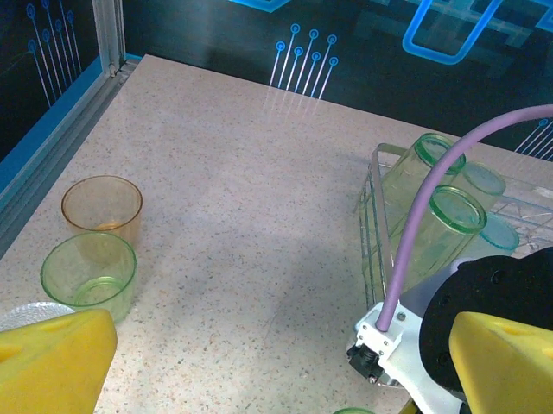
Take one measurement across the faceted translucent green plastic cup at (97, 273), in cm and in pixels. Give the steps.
Real size ~ 7.8 cm
Endpoints: (46, 258), (134, 284)
Size in pixels = sqrt((134 - 46)**2 + (284 - 258)**2) = 92 px
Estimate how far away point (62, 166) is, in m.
0.455
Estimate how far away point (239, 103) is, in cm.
64.3
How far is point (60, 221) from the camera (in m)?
0.393
